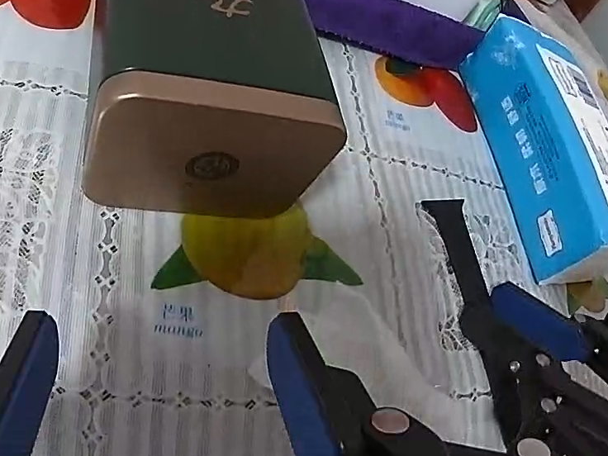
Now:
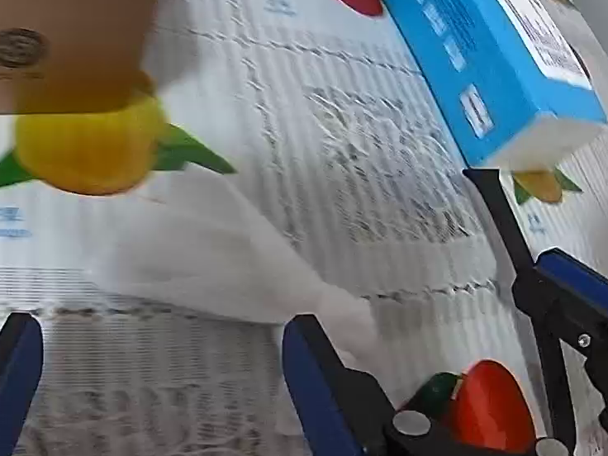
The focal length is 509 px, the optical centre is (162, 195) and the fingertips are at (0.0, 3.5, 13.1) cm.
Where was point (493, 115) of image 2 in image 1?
[564, 239]
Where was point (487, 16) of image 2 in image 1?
[570, 149]
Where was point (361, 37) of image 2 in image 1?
[459, 153]
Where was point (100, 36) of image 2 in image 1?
[287, 167]
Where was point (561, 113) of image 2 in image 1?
out of view
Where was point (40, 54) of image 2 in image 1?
[229, 173]
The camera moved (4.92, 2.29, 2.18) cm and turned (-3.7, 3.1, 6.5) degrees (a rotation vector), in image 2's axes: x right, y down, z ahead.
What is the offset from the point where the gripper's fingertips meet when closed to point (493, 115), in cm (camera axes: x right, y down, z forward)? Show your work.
In image 1: (564, 239)
Lens distortion: too large to triangulate
Depth by eye ~ 19.3 cm
Right of the camera ~ 15.0 cm
Down from the camera ~ -3.6 cm
From the fingertips = (right, down, depth) - fingertips = (15.0, -3.6, 19.3) - (0.0, 3.5, 13.1) = (15.0, -7.1, 6.2) cm
Between the fingers? no
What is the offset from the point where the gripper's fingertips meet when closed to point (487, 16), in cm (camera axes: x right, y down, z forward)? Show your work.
In image 1: (570, 149)
Lens distortion: too large to triangulate
Depth by eye ~ 19.0 cm
Right of the camera ~ 15.1 cm
Down from the camera ~ -8.3 cm
From the fingertips = (right, down, depth) - fingertips = (15.1, -8.3, 19.0) - (0.0, 3.5, 13.1) = (15.1, -11.8, 5.9) cm
Between the fingers? no
